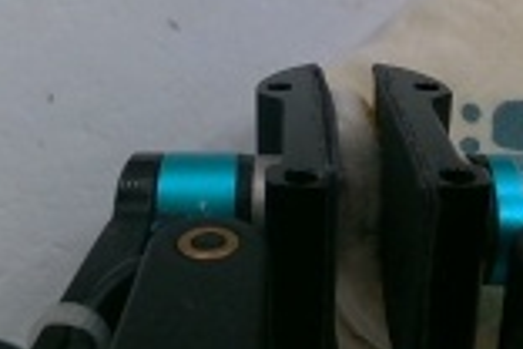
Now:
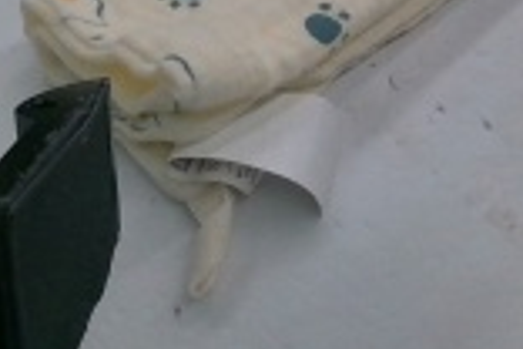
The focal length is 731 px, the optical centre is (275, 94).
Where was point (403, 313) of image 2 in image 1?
hidden
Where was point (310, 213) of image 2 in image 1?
hidden
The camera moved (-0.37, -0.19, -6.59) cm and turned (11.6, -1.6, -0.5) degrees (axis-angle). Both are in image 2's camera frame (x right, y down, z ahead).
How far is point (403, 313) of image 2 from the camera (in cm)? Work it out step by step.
Same point in image 1: hidden, so can't triangulate
Depth ≈ 17.7 cm
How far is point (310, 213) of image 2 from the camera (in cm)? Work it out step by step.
Same point in image 1: hidden, so can't triangulate
Depth ≈ 19.3 cm
